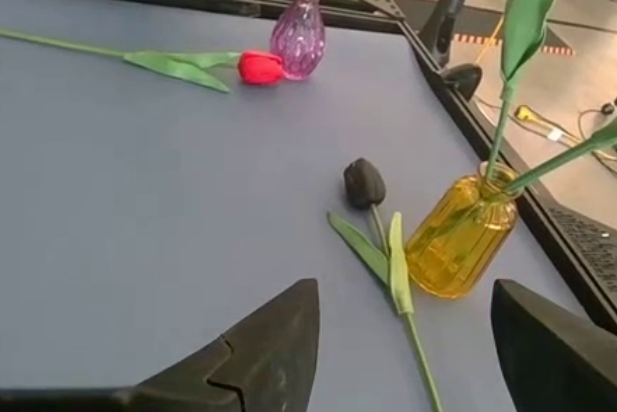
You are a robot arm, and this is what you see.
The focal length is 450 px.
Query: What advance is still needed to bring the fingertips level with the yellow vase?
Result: About 221 millimeters
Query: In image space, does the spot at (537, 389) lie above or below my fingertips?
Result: Below
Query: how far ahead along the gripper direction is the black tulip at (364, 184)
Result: About 289 millimeters
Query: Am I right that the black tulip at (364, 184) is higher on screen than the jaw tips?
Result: Yes
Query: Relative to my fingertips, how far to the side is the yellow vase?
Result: 62 millimeters right
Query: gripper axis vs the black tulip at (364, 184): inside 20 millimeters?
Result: No
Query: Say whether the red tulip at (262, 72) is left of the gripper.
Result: Yes
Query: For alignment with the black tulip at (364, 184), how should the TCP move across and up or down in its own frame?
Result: 13 millimeters left, 52 millimeters down
